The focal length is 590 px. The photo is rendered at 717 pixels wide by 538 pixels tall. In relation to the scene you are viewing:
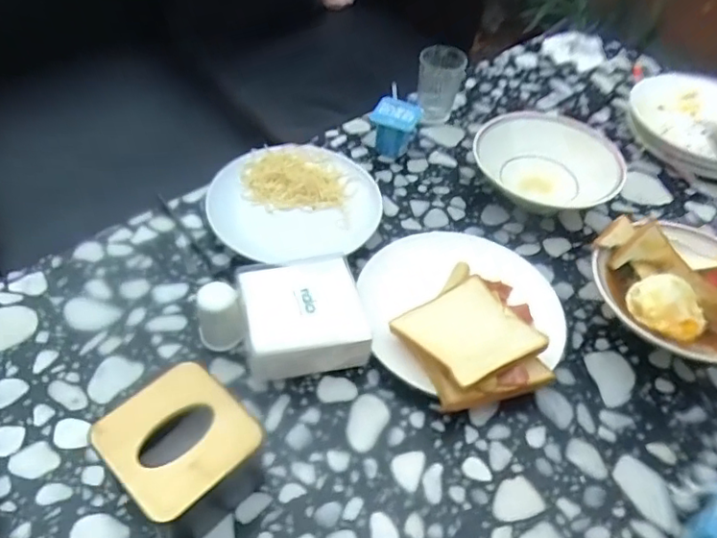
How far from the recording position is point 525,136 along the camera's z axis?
836mm

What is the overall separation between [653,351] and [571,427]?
13.7cm

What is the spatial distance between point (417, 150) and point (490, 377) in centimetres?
42.2

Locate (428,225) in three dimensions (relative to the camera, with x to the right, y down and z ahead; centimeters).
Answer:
(9.2, -5.8, 77.9)

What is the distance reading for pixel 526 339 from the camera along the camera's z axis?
597 mm

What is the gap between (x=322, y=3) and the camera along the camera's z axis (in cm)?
164.0

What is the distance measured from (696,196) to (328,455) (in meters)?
0.641

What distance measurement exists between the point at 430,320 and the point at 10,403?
0.423m

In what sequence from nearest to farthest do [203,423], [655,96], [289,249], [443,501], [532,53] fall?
[203,423] < [443,501] < [289,249] < [655,96] < [532,53]

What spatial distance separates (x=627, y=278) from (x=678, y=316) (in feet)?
0.218

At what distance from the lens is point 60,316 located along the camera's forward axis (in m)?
0.627

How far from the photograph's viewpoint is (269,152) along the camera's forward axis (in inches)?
31.50

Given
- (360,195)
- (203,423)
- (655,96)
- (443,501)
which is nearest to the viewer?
(203,423)

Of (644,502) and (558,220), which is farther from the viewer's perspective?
(558,220)

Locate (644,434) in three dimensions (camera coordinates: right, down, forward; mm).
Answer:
(284, 165, 600)

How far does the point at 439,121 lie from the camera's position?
92.5 centimetres

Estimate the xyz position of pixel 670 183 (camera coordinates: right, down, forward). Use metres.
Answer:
(0.460, -0.127, 0.895)

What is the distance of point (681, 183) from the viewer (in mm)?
885

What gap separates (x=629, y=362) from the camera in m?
0.646

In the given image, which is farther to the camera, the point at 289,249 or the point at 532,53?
the point at 532,53

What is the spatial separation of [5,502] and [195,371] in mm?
201

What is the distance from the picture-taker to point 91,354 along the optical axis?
1.976 feet

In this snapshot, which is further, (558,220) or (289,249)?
(558,220)
